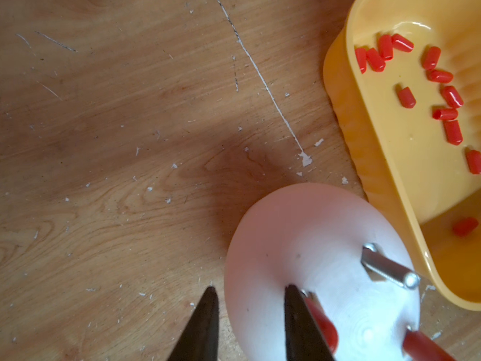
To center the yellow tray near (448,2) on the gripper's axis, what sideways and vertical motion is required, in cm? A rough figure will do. 19 centimeters to the right, then 11 centimeters up
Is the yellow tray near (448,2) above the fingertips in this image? yes
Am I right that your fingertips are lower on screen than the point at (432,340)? no
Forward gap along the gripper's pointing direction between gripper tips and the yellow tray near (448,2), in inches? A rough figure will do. approx. 8 inches
